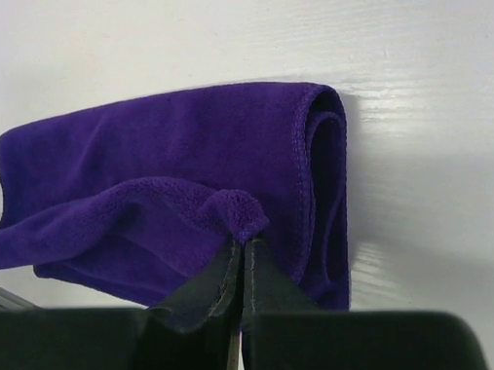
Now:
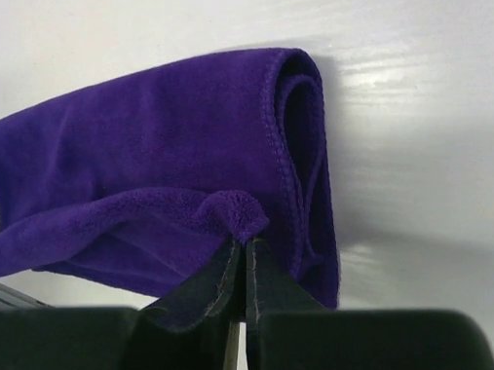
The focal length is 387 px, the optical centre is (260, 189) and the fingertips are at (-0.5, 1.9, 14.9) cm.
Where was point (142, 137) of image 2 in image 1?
[168, 145]
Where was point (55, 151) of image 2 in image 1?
[81, 156]
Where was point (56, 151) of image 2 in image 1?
[82, 156]
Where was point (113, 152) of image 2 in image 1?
[141, 159]
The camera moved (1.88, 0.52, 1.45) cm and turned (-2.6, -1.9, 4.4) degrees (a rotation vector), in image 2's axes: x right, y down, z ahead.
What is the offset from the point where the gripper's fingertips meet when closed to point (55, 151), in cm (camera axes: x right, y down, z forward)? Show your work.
Match in image 1: (81, 156)
Lens distortion: small
Corrected for the turn = (81, 156) rotated by (2.6, 1.9, -4.4) degrees = (93, 152)
Shift in x = 93 − 55 = 38 px
Pixels from centre = 93 − 260 = -167 px
Depth = (focal length × move right − pixels from centre × move ahead) ÷ shift = (387 × 1.88 − (-167) × 1.45) ÷ 38 = (727.56 − (-242.15)) ÷ 38 = 969.71 ÷ 38 = 25.5 cm
Right of the camera ≈ -13.7 cm
Down from the camera ≈ -2.6 cm
Offset = (right, down, depth) − fingertips = (-13.7, -2.6, 25.5) − (-0.5, 1.9, 14.9) = (-13.2, -4.5, 10.6) cm
Between the fingers? no
